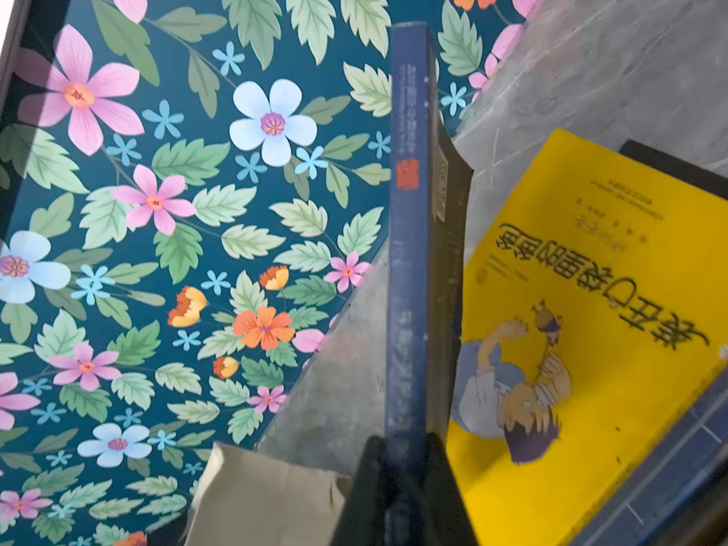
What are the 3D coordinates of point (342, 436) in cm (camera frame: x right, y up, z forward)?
(-2.2, -17.0, 45.9)

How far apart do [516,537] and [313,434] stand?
0.340 m

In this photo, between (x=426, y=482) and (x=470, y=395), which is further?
(x=470, y=395)

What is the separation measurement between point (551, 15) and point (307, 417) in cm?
52.0

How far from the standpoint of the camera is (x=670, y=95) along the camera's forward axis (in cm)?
24.2

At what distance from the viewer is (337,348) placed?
0.517 m

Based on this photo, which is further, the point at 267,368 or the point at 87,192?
the point at 267,368

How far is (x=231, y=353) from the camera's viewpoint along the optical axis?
55.3cm

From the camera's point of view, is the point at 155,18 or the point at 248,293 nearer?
the point at 155,18

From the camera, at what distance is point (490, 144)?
37.8cm

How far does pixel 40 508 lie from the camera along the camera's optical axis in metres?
0.628

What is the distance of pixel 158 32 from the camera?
0.325m

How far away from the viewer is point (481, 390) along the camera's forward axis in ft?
0.794

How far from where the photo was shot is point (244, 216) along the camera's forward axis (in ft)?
1.449

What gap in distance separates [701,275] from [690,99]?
144 millimetres

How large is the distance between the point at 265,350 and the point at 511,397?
1.330 feet

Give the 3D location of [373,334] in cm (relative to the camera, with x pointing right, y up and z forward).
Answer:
(1.3, -6.5, 46.0)

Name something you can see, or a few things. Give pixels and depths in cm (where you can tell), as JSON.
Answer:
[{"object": "grey marbled worktop", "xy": [720, 47], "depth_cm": 22.3}, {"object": "thin dark navy paperback", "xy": [407, 234]}, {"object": "bright yellow paperback", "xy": [602, 287], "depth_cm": 19.6}]
